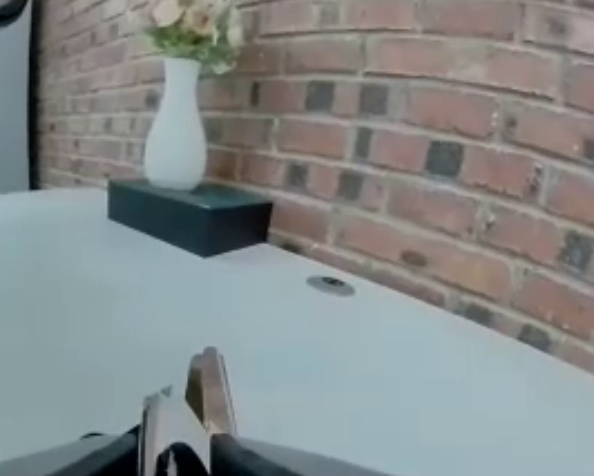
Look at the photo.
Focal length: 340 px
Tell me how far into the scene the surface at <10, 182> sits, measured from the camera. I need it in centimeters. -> Roughly 87.4 cm
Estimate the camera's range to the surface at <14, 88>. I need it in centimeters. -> Roughly 81.5 cm
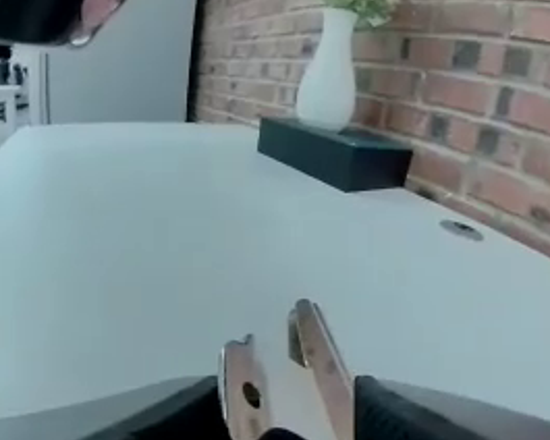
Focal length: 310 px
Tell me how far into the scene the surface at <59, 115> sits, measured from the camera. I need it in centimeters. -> Roughly 98.0 cm
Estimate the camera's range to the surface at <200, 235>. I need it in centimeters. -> Roughly 27.9 cm
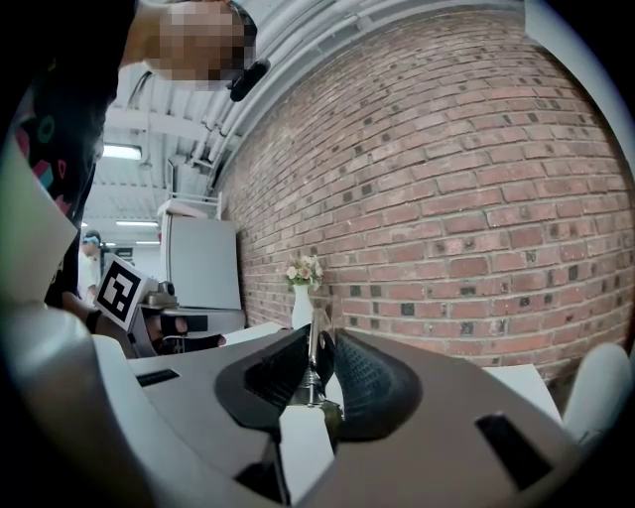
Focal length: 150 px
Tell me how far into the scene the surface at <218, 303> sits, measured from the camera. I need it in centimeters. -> Roughly 101.1 cm
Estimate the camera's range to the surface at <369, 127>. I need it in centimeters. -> Roughly 49.0 cm
